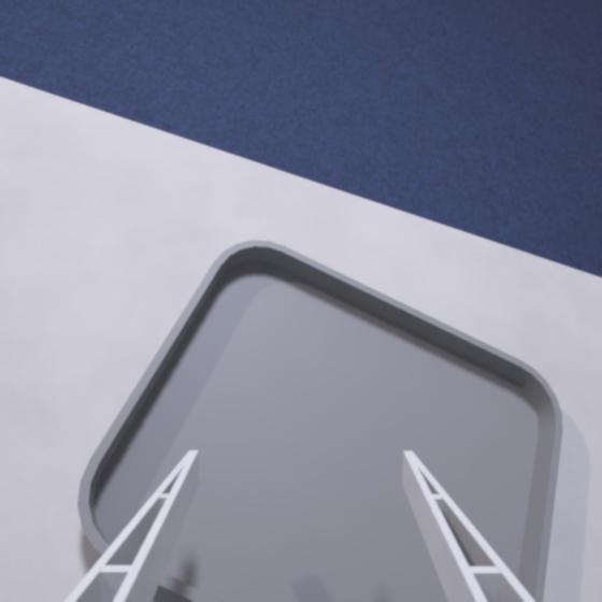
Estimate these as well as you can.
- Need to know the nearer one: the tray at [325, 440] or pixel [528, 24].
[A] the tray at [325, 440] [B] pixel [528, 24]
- A
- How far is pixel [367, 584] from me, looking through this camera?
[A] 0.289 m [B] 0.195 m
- B
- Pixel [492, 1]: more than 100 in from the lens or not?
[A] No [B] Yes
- A
